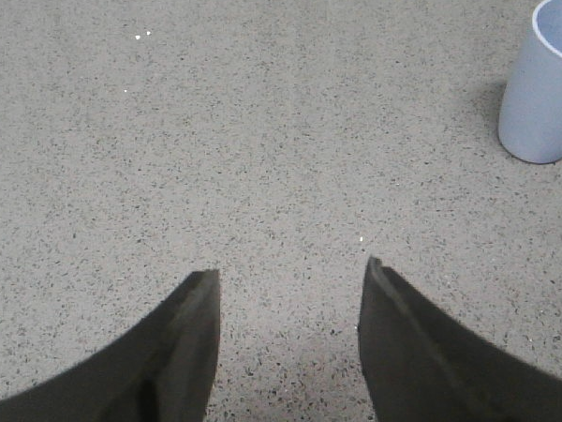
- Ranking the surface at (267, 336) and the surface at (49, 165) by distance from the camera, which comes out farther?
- The surface at (49, 165) is further away.
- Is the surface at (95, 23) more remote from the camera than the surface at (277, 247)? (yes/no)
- Yes.
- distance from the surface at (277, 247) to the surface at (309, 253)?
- Straight line: 23 mm.
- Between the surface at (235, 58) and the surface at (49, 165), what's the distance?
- Looks like 191 mm.
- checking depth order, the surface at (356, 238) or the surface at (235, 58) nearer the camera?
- Should be the surface at (356, 238).
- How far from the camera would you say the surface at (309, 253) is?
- Roughly 326 mm.
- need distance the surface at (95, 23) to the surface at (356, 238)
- It comes to 357 mm.
